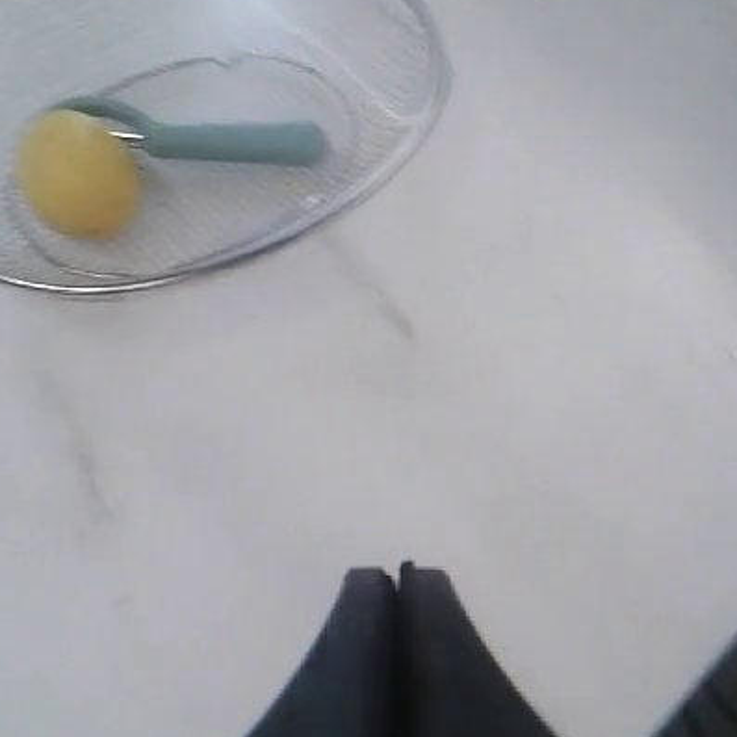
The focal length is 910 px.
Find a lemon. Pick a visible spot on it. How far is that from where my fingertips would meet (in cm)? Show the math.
Where the fingertips would meet: at (395, 634), depth ≈ 12.0 cm
Lemon: at (75, 171), depth ≈ 45.1 cm
Forward = object depth − fingertip depth = 45.1 − 12.0 = 33.1 cm
Right of the fingertips ≈ -15.3 cm
Down from the fingertips ≈ -14.0 cm
Distance = √(forward² + right² + down²) = √(33.1² + (-15.3)² + (-14.0)²) = 39.1 cm
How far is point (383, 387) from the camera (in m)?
0.476
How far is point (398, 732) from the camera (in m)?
0.094
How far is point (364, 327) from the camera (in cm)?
49.3
